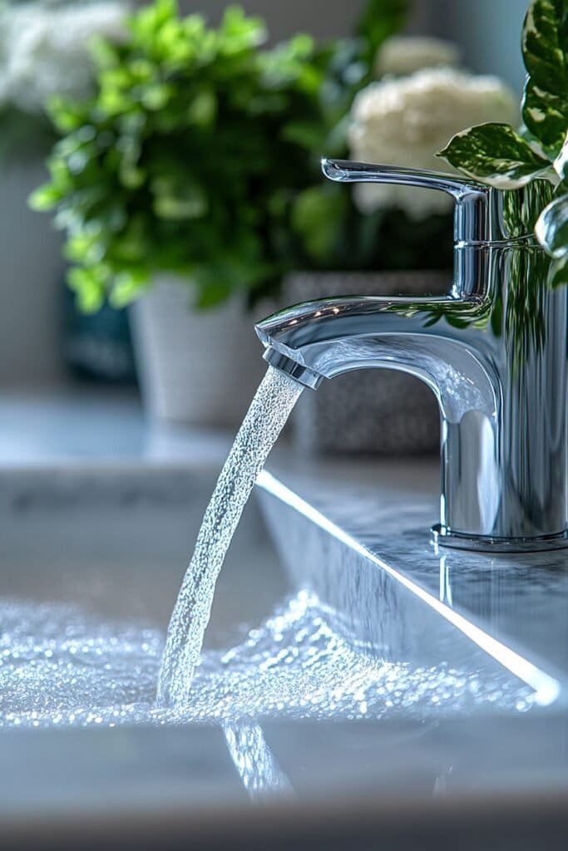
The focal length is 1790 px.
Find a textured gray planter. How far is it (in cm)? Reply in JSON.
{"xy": [366, 391], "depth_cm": 112.8}
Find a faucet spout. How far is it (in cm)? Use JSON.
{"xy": [383, 346], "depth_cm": 82.3}
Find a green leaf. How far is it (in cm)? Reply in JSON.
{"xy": [495, 155], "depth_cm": 78.8}
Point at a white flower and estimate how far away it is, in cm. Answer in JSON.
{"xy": [421, 130], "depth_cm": 107.8}
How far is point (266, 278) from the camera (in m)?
1.246
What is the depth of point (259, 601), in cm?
99.4
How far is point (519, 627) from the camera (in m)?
0.705
